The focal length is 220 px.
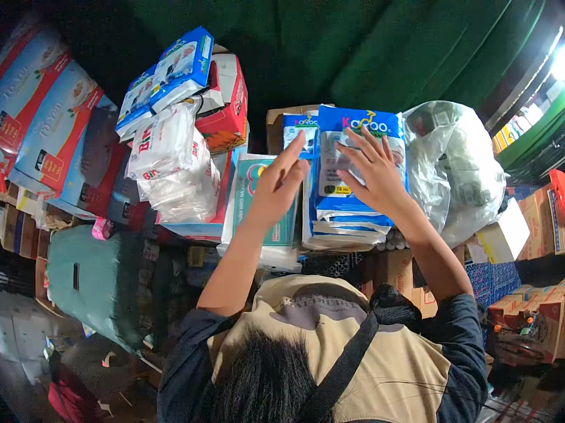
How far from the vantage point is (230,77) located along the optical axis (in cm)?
52.8

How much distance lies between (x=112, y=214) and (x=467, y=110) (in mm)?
1454

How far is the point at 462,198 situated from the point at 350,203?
463 millimetres

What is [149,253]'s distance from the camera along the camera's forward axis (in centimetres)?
88.4

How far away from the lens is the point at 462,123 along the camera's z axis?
1.595 feet

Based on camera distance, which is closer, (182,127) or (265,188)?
(265,188)

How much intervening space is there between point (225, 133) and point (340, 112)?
1.268ft

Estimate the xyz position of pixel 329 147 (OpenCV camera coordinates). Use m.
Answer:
(0.085, -0.118, 0.380)

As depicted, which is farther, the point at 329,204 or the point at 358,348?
the point at 329,204

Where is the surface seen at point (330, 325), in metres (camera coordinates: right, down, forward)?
(0.061, 0.151, 0.252)

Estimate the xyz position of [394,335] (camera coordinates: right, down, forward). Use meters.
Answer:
(0.144, 0.164, 0.223)

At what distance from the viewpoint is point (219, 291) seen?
0.34 meters

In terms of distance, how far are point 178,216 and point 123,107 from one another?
0.42 meters

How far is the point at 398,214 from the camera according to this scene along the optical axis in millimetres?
312

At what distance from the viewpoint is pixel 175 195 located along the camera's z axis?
514 millimetres

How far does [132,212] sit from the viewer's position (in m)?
0.86

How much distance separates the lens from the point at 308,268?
1.35 meters

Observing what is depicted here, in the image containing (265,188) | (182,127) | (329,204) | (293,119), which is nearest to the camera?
(265,188)

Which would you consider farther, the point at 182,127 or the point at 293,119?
the point at 293,119

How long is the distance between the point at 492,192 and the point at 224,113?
0.86 m

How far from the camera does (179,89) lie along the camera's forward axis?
18.10 inches

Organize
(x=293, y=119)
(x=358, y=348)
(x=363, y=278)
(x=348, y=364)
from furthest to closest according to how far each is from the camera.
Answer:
(x=363, y=278), (x=293, y=119), (x=358, y=348), (x=348, y=364)

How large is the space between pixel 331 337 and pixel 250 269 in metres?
0.17
